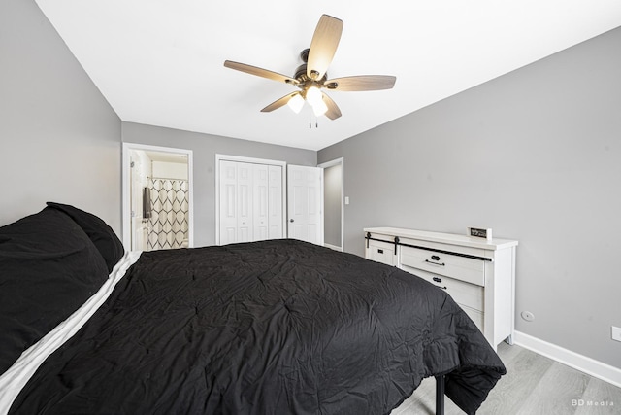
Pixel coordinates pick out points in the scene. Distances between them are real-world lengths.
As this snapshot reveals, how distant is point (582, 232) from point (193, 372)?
8.49 feet

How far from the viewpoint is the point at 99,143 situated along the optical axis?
233cm

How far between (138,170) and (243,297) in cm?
381

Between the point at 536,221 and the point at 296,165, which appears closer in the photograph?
the point at 536,221

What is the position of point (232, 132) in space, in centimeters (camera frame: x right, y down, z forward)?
(-129, -123, 373)

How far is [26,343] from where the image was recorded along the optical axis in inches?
25.0

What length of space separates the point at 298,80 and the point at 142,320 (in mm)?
1774

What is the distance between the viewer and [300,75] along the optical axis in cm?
179

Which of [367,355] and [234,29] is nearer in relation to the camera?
[367,355]

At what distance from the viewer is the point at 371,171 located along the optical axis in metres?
3.59

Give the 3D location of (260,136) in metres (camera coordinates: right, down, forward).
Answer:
(-0.87, -1.23, 3.93)

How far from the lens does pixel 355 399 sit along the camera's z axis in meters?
0.85

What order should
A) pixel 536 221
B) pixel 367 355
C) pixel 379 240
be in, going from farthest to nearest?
pixel 379 240, pixel 536 221, pixel 367 355

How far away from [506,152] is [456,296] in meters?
1.40

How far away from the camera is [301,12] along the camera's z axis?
4.69ft

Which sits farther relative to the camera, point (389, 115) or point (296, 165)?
point (296, 165)

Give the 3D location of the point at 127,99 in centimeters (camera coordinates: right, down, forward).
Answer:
(-210, -123, 259)

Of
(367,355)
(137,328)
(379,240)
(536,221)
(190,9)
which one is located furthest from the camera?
(379,240)

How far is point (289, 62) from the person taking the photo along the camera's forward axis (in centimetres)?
192

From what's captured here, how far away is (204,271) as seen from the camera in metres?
1.37

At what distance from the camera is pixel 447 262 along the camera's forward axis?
2.08 m

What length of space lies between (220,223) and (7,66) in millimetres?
2890

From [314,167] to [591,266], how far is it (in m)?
3.89
